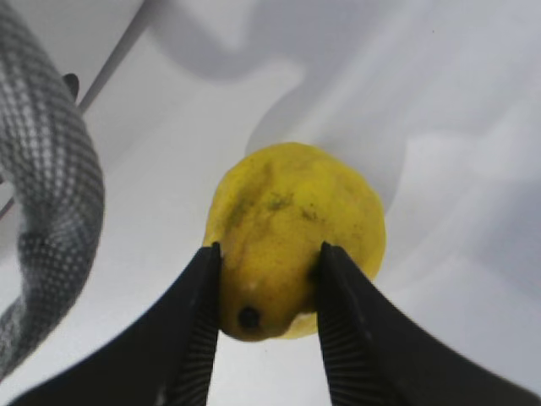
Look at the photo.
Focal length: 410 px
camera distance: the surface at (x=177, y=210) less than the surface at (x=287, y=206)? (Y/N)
N
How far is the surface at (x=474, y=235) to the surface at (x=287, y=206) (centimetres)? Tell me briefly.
Close to 10.4 cm.
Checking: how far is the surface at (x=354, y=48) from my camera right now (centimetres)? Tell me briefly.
The camera is 18.2 cm from the surface at (x=354, y=48).
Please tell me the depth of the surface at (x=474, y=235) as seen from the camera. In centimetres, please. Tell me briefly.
Depth: 18.4 cm.
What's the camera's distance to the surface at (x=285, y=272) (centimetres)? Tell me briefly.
Its depth is about 11.1 cm.
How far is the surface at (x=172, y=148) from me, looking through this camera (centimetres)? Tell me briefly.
About 19.4 cm from the camera.
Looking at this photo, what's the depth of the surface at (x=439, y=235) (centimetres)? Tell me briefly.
Somewhere near 18.5 cm.
